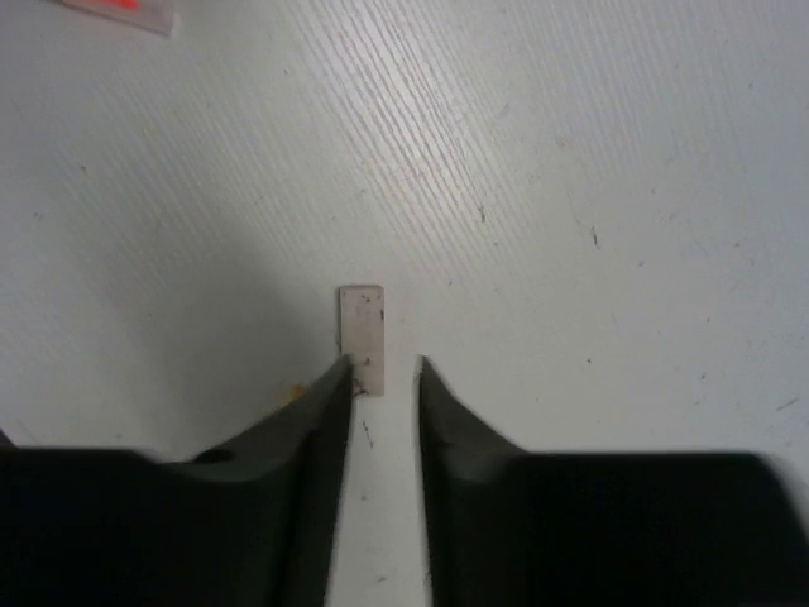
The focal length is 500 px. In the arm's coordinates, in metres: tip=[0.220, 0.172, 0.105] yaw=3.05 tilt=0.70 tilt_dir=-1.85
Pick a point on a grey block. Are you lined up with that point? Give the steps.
Grey block: at (362, 323)
Spot straight below the gripper: (362, 309)
Error right in the image: about 0.000 m
Error up in the image: about -0.007 m
Image right, in the arm's axes = (cos(yaw), sin(yaw)) = (cos(3.05), sin(3.05)) = (-0.996, 0.091)
Image up, in the arm's axes = (-sin(yaw), cos(yaw)) = (-0.091, -0.996)
Move = error right * image right + error up * image up = 0.000 * (-0.996, 0.091) + (-0.007) * (-0.091, -0.996) = (0.001, 0.007) m
Goal = tip + move = (0.220, 0.172) + (0.001, 0.007) = (0.221, 0.179) m
Length of the move = sqrt(0.001^2 + 0.007^2) = 0.007 m
Lined up (within 0.02 m)? 0.007 < 0.02, so yes
